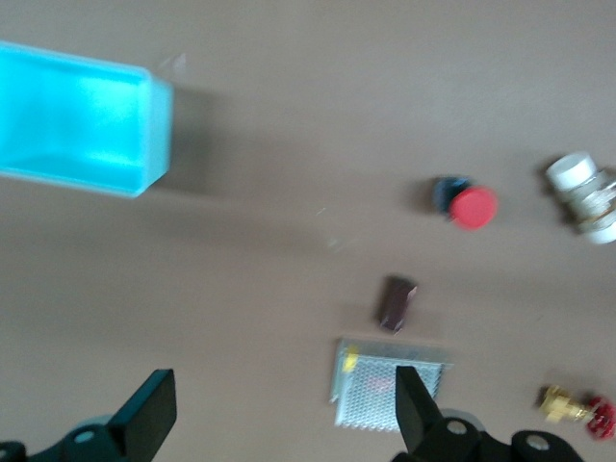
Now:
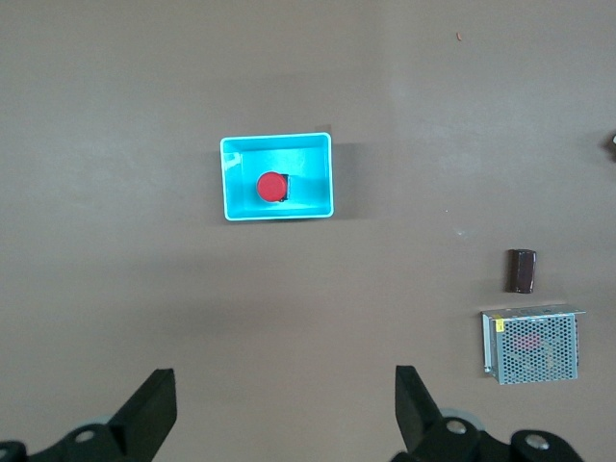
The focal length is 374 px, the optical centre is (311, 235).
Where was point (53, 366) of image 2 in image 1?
out of view
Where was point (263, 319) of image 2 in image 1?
[69, 296]
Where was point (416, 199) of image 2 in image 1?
[283, 188]
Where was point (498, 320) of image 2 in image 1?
[351, 355]
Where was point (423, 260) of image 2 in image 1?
[279, 266]
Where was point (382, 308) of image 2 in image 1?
[221, 312]
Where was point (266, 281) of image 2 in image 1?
[74, 252]
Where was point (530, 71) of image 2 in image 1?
[474, 42]
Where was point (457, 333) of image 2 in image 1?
[307, 355]
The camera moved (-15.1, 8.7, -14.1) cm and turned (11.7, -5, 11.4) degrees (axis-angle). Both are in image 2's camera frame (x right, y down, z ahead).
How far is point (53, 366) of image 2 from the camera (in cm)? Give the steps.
In image 1: out of view, so can't triangulate
Depth by eye ≈ 61.4 cm
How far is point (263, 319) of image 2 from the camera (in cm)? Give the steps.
In image 1: (69, 296)
Lens distortion: small
Without the rotation = (69, 296) rotated by (-11.7, 5, -11.4) degrees = (123, 418)
Parallax in x = 123 - 263 = -140 px
Pixels from centre = 123 - 311 = -188 px
Depth = (focal length · move right - pixels from centre · move ahead) / parallax = (374 · (-15.1) - (-188) · (-14.1)) / (-140) = (-5647.4 - 2650.8) / (-140) = -8298.2 / (-140) = 59.3 cm
